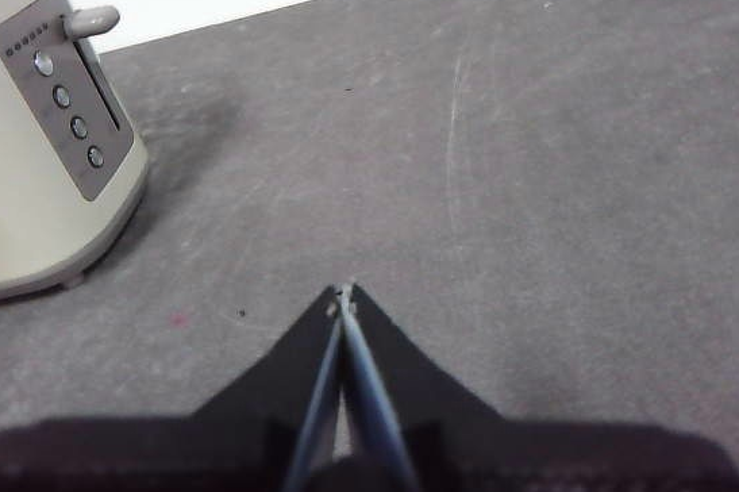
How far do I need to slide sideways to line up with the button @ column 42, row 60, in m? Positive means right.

-0.169

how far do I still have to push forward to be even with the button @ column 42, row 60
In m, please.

0.241

